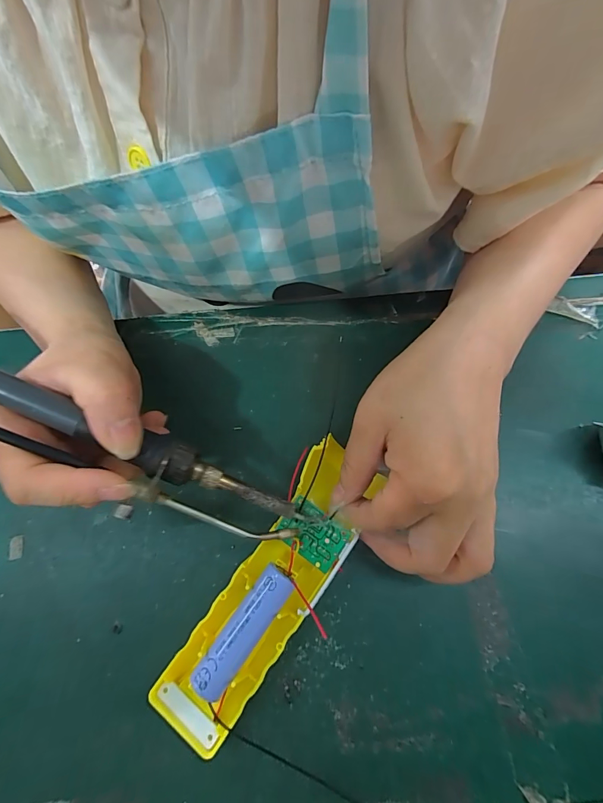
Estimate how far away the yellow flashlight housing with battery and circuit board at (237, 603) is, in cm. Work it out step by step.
Opposite edges: (344, 450), (165, 720)
Actual span ≈ 16.8 cm
Span in pixels = √((344 - 165)² + (720 - 450)²) = 324 px
Focal length ≈ 380 px
Depth = focal length · actual span / span in pixels = 380 · 16.8 / 324 = 19.7 cm
